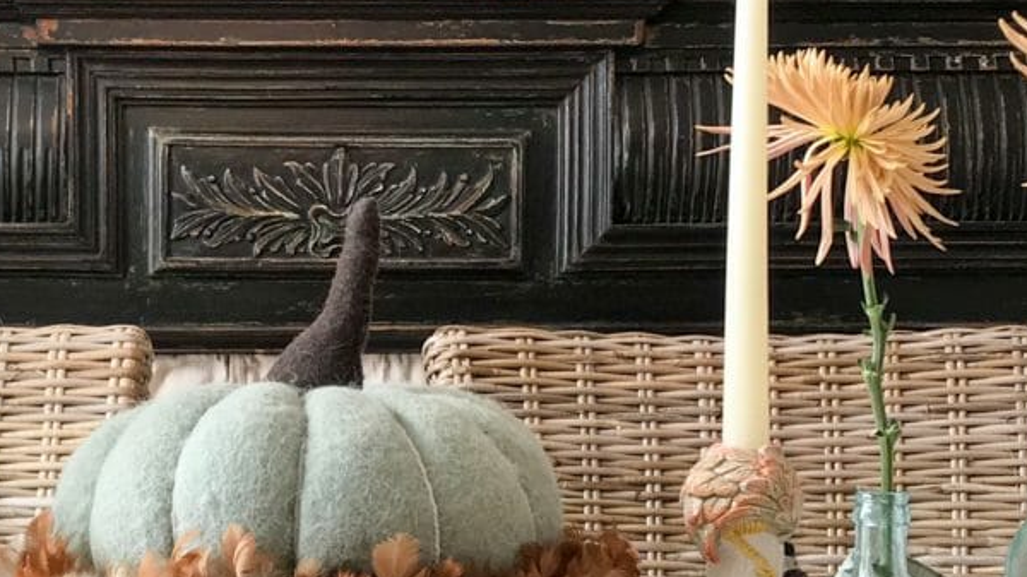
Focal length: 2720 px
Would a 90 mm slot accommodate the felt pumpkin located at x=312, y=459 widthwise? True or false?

False.

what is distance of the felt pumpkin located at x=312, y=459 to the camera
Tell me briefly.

Its depth is about 1129 mm.

